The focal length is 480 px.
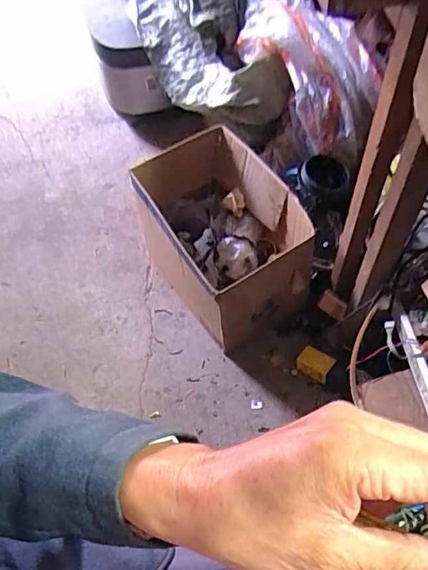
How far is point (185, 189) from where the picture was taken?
1199 mm

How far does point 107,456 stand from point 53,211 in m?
1.21

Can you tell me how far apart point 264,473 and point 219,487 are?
0.079 ft

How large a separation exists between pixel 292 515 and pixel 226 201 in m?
1.03

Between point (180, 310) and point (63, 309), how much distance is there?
0.28 metres

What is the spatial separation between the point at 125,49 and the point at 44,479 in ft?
4.20

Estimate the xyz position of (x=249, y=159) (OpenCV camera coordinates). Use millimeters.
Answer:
(84, -250, 1138)

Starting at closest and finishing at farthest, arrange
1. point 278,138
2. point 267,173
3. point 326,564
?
point 326,564 → point 267,173 → point 278,138

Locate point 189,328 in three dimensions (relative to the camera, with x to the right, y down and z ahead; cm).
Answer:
(-5.3, 11.5, 117.9)

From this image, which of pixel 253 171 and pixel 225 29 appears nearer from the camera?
pixel 253 171

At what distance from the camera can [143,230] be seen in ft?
4.48

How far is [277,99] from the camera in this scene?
1.30 meters

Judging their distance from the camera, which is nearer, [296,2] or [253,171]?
[253,171]

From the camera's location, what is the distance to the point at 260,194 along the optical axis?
44.33 inches

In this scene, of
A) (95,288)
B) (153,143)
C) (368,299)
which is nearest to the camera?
(368,299)

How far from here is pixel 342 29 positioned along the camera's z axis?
1245 millimetres

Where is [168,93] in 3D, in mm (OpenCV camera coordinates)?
(-100, -447, 1394)

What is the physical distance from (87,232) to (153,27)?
50.2 centimetres

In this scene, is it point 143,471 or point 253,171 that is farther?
point 253,171

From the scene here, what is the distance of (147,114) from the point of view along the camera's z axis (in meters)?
1.51

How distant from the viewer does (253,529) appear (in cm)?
18.2

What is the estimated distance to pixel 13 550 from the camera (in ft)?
1.31

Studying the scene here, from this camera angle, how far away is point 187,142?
1.16 m
